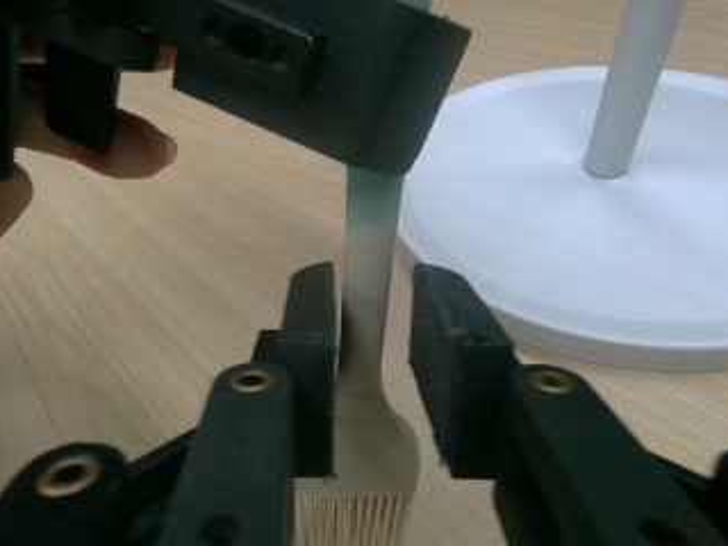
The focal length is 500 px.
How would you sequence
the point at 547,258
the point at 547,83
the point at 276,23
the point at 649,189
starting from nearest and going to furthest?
the point at 276,23 < the point at 547,258 < the point at 649,189 < the point at 547,83

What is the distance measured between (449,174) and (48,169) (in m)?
0.272

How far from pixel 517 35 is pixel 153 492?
0.406m

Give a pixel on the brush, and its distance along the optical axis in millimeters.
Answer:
(367, 342), 94 millimeters

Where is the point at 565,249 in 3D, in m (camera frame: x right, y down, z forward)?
(0.080, -0.010, 0.204)

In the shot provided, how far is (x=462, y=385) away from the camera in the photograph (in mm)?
76

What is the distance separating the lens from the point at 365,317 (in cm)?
9.2

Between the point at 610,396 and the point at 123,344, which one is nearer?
the point at 610,396

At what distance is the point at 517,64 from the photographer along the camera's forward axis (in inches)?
13.60

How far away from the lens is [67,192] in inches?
11.91

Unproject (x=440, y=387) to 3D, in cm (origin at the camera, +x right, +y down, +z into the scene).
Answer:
(1.3, 1.9, 8.3)

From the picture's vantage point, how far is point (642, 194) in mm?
221

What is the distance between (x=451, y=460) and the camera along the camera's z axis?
81mm

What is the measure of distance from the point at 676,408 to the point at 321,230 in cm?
15.9

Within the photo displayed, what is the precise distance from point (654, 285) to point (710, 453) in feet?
0.194

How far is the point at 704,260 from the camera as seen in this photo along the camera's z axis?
0.626 feet

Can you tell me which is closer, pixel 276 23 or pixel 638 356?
pixel 276 23

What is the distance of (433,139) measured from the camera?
27.1cm
